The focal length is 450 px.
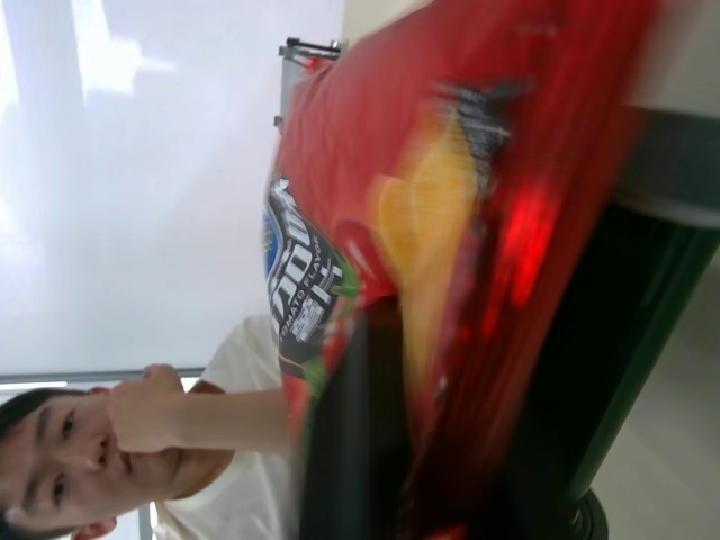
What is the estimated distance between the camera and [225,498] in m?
0.55

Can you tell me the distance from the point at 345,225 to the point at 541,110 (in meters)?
0.05

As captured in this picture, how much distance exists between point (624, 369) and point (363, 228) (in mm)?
54

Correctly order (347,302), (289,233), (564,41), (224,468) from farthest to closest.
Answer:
(224,468) → (289,233) → (347,302) → (564,41)

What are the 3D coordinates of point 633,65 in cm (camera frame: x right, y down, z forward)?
(3.5, -2.7, 5.7)

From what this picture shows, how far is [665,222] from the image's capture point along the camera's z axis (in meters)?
0.07

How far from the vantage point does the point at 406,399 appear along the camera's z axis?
0.07 metres

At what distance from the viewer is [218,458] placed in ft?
1.84

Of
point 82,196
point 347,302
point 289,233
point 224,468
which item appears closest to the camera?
point 347,302

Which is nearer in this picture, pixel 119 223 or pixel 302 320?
pixel 302 320

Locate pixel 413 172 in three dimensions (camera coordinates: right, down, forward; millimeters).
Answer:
(9, -16, 72)

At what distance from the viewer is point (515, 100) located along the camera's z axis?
63 millimetres

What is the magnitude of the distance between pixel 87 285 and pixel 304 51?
617 mm

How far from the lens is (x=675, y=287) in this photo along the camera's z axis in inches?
2.78

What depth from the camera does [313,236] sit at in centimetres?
12.3

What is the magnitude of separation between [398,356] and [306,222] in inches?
2.66

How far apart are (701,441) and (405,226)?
14.0 centimetres

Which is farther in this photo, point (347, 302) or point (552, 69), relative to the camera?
point (347, 302)

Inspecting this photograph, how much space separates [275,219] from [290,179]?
0.01 metres

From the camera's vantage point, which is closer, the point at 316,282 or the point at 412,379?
the point at 412,379

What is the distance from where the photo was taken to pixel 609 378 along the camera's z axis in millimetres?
78

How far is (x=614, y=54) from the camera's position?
0.184ft

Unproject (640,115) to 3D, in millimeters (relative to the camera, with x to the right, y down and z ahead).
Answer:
(44, -24, 69)
